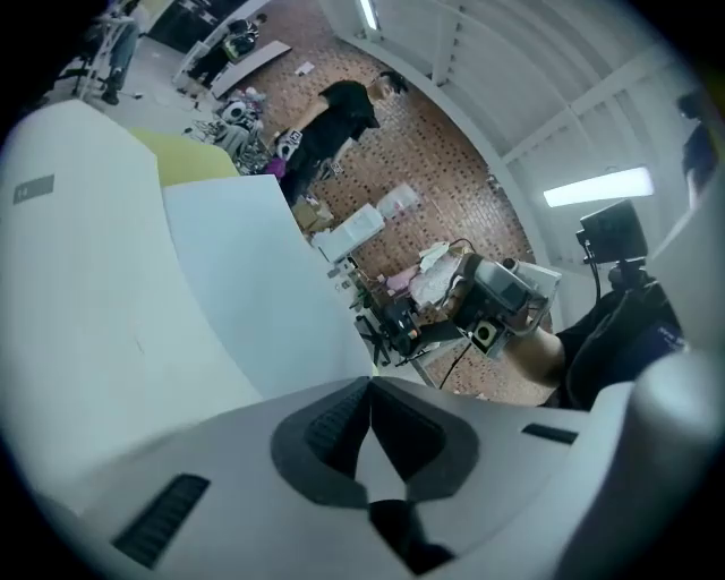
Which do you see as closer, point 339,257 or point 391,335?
point 391,335

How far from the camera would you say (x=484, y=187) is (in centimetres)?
176.4

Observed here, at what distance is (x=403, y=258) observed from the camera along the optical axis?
2.286 metres

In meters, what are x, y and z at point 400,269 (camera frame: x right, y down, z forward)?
(0.483, -0.329, 2.337)

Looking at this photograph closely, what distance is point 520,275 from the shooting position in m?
0.199

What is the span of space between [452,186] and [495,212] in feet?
2.209

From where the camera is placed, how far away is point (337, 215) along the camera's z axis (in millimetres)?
2294

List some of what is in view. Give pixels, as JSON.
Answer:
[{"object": "raised white page", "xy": [113, 283]}]

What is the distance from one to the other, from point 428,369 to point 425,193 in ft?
8.672

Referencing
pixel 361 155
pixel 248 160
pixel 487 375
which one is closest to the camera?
pixel 248 160

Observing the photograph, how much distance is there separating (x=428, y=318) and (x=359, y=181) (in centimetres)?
210.1

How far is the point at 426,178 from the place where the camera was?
1.902m

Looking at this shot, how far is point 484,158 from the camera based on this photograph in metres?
1.625

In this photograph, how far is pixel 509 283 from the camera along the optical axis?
161 millimetres

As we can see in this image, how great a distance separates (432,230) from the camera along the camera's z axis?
209.3cm

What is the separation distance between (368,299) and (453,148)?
2.285m

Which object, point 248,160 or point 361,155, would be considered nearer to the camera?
point 248,160

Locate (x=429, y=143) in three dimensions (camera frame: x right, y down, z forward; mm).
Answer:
(838, -1954, 1741)
